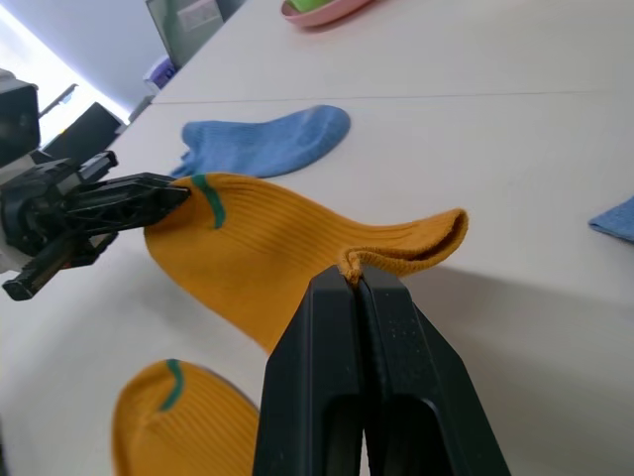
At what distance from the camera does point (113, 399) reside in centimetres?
26.4

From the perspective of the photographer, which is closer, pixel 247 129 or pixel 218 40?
pixel 247 129

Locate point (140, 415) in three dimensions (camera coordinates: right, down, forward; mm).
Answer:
(-107, 108, 233)

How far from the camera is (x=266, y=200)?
0.650ft

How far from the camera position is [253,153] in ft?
1.180

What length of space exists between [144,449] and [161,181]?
0.501ft

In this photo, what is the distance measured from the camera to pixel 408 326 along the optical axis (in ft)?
0.220

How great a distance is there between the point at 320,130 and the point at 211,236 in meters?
0.139

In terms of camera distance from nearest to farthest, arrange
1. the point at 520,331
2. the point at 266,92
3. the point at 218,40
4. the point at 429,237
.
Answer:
the point at 429,237
the point at 520,331
the point at 266,92
the point at 218,40

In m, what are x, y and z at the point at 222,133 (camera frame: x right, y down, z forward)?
(-0.094, -0.104, 0.389)

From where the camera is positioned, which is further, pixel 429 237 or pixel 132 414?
pixel 132 414

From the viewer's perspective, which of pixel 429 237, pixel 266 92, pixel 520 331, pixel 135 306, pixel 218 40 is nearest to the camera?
pixel 429 237

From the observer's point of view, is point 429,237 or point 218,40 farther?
point 218,40

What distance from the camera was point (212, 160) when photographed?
38.6 cm

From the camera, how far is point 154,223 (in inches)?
9.18

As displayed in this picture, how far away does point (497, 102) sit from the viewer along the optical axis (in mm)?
249

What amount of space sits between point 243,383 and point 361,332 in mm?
165

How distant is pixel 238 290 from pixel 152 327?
0.407 feet

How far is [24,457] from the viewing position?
0.901ft

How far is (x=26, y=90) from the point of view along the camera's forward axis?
22.0 cm

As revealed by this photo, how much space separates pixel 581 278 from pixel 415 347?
0.136 m

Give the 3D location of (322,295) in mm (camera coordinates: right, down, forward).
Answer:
(1, 11, 73)

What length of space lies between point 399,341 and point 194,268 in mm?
179
